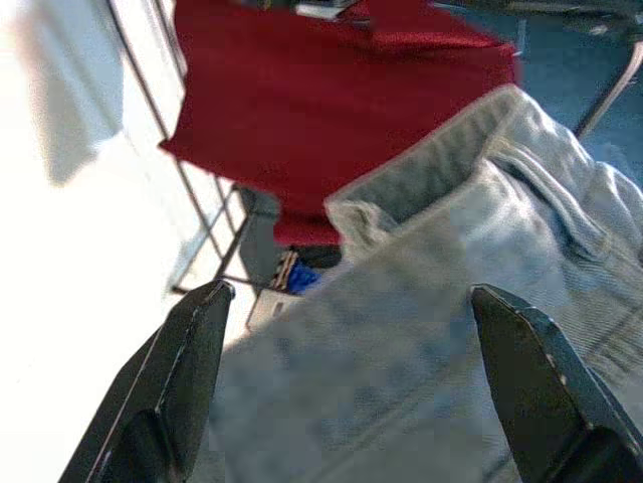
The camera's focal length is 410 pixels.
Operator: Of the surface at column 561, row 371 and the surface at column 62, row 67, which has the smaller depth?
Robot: surface at column 561, row 371
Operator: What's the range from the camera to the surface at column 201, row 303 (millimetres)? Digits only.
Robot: 91
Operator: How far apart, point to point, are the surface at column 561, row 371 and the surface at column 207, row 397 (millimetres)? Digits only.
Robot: 70
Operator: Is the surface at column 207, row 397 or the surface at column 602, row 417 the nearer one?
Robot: surface at column 602, row 417
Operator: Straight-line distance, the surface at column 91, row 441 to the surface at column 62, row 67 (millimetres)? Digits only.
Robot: 873
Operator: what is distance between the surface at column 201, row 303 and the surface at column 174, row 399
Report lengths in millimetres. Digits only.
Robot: 25
